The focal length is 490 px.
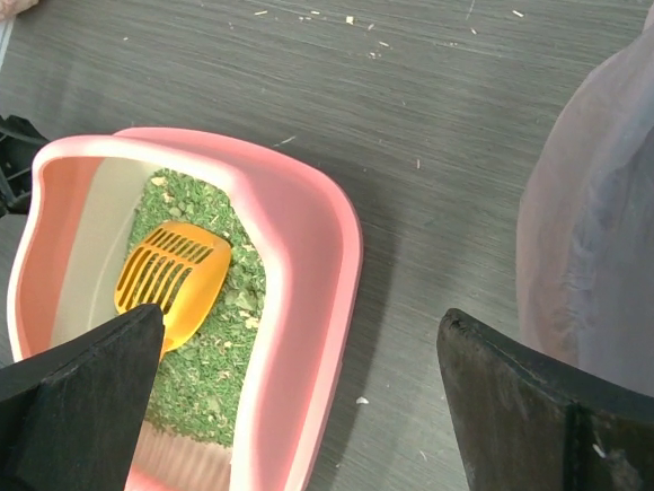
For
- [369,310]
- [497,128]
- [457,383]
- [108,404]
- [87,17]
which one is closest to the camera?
[108,404]

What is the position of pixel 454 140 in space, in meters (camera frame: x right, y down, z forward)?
(0.102, -0.084, 0.397)

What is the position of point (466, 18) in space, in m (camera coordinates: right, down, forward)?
(0.111, -0.181, 0.397)

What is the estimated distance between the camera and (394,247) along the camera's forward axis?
1.353 ft

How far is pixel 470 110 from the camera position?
394 millimetres

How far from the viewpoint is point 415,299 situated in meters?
0.404

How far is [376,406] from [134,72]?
0.423 m

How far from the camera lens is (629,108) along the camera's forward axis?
12.8 centimetres

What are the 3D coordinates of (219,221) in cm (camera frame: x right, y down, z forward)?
(-10.0, -2.2, 44.9)

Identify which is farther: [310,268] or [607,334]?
[310,268]

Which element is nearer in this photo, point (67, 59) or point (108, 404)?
point (108, 404)

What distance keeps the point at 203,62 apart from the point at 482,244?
0.323 meters

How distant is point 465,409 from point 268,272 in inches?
7.47

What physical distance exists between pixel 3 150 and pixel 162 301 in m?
0.206

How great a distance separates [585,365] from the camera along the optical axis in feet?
0.432

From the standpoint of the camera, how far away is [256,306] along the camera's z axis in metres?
0.436

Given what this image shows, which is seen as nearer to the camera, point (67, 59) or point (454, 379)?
point (454, 379)

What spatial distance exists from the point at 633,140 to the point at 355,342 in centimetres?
31.8

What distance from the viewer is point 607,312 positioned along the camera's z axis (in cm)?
14.3

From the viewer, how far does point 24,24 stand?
0.591 meters

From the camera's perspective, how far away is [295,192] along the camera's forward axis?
1.115ft

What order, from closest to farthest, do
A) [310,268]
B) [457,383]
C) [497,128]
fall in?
[457,383]
[310,268]
[497,128]

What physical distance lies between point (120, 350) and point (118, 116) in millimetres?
482
